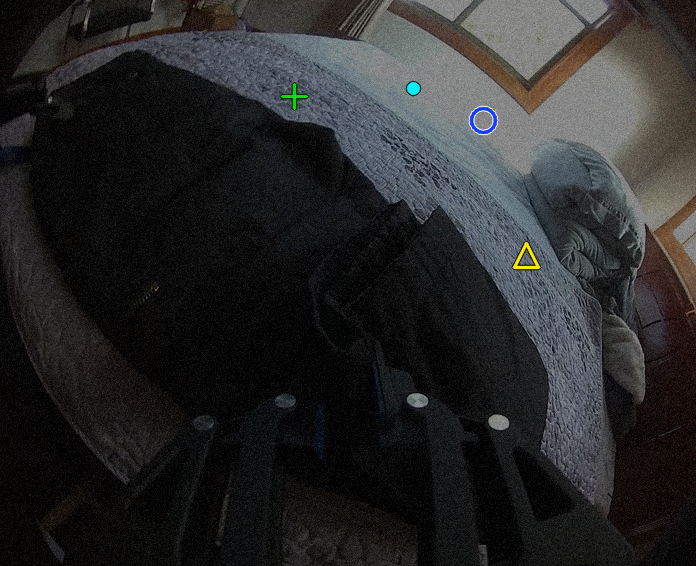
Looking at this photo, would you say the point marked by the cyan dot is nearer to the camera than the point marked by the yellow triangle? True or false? False.
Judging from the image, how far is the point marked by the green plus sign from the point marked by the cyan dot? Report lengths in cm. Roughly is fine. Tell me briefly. About 86 cm.
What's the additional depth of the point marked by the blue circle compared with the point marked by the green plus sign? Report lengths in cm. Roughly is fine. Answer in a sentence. The gap is 116 cm.
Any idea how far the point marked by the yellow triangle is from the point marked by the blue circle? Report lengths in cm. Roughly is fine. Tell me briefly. Estimated: 162 cm.
